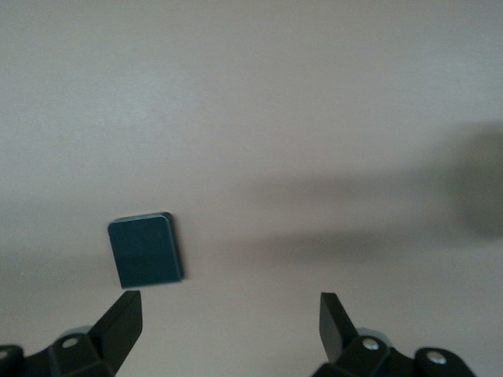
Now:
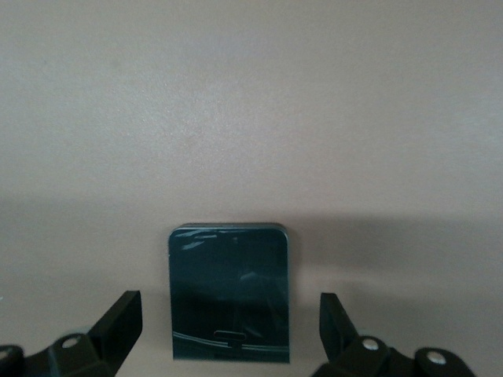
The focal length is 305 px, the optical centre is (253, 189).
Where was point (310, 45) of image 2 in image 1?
[167, 115]
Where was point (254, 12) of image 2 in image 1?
[133, 99]
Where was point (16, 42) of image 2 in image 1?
[1, 130]
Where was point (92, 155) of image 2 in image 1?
[59, 188]
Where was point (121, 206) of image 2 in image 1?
[81, 214]
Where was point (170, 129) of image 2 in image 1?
[100, 169]
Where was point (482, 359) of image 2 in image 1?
[280, 266]
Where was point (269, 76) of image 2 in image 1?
[148, 134]
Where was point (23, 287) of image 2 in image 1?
[35, 265]
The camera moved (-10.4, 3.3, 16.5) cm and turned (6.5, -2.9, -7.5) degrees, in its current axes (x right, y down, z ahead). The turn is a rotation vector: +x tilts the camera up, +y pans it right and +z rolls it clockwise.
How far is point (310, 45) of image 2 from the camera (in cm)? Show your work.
Same point in image 1: (167, 115)
Lens distortion: small
Corrected for the turn = (167, 115) rotated by (-6.5, 2.9, 7.5) degrees = (193, 142)
Disparity in x = 193 - 310 = -117 px
Pixels from centre = 193 - 253 = -60 px
Depth = (focal length * move right - pixels from centre * move ahead) / disparity = (305 * (-10.4) - (-60) * 16.5) / (-117) = (-3172 - (-990)) / (-117) = -2182 / (-117) = 18.6 cm
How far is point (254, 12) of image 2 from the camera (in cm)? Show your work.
Same point in image 1: (133, 99)
Lens distortion: small
Corrected for the turn = (133, 99) rotated by (-6.5, 2.9, 7.5) degrees = (163, 124)
Disparity in y = 124 - 12 = 112 px
Pixels from centre = 124 - 189 = -65 px
Depth = (focal length * move down - pixels from centre * move ahead) / disparity = (305 * 3.3 - (-65) * 16.5) / 112 = (1006.5 - (-1072.5)) / 112 = 2079 / 112 = 18.6 cm
